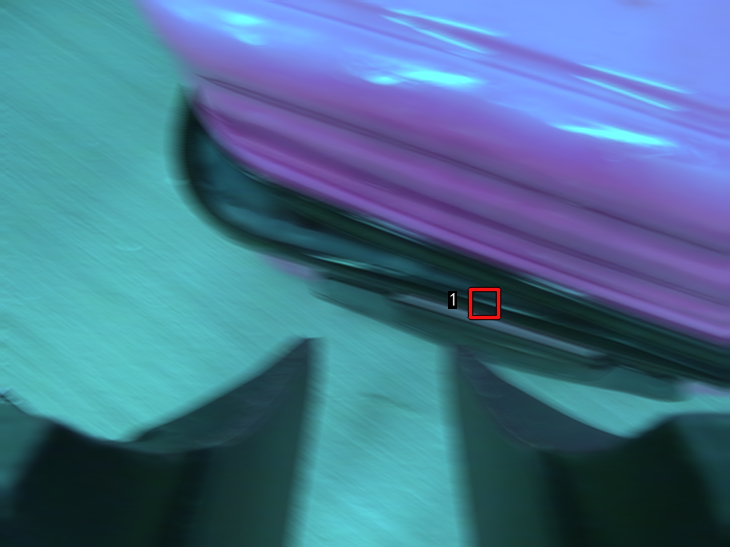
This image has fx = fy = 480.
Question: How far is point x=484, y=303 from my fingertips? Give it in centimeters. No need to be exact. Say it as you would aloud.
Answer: Ten centimetres

